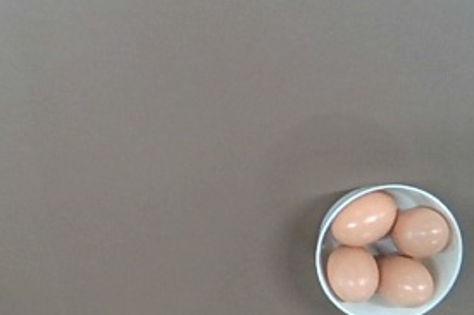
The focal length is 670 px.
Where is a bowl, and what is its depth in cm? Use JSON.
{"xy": [445, 265], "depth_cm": 53.8}
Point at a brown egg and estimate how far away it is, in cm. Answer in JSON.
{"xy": [367, 217], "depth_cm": 53.7}
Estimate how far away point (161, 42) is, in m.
0.55
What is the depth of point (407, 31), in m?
0.55
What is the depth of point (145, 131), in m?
0.57
